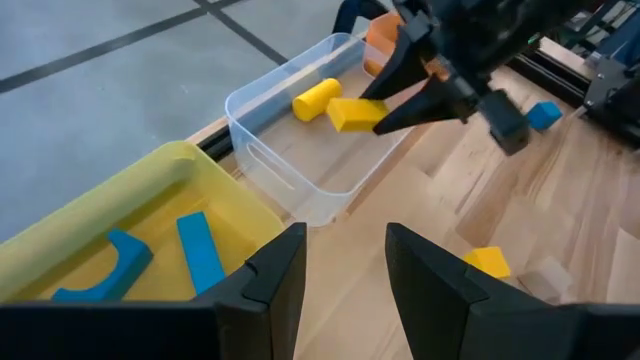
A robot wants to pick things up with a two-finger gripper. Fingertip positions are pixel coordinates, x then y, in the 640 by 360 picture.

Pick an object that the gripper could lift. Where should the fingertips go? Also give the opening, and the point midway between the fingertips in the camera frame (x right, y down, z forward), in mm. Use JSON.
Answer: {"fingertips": [[513, 265], [563, 295]], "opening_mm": 58, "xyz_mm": [227, 102, 336]}

